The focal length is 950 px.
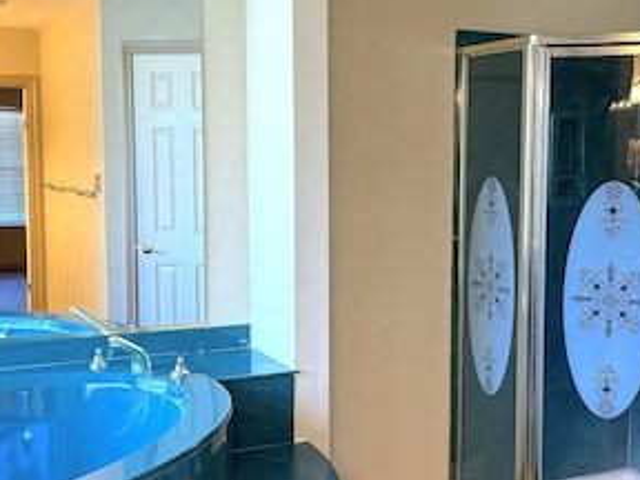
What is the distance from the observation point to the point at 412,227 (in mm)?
3611

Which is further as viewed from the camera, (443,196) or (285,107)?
(443,196)

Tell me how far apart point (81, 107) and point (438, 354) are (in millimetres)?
1597

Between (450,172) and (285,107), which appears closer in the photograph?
(285,107)

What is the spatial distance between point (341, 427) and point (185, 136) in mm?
1204

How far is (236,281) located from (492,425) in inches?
45.9

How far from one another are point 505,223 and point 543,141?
355 mm

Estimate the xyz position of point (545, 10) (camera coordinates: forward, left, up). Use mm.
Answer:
(3748, -908, 929)

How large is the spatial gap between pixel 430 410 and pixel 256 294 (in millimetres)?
875

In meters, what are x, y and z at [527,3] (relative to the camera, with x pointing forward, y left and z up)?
(3.71, -0.83, 0.94)

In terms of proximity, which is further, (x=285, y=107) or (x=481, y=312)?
(x=481, y=312)

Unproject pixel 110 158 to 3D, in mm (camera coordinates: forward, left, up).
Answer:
(3376, 710, 278)

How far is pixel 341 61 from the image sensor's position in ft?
11.3

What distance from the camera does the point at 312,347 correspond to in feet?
10.4

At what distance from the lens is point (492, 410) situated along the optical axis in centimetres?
369

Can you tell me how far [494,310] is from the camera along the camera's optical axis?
3.63 meters

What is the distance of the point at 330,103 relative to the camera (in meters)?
3.39

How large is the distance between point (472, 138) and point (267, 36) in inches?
36.9

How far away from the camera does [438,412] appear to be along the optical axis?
3.73m

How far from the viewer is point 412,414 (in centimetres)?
368

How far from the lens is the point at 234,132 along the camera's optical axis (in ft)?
11.0
